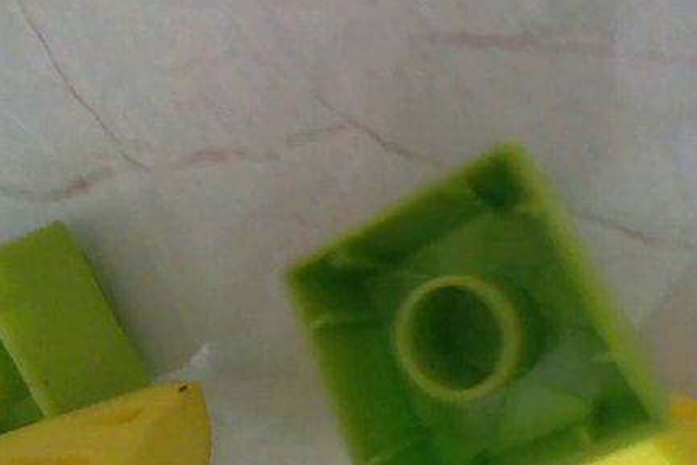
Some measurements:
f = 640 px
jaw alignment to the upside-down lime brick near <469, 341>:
0.01 metres to the right, 0.02 metres up
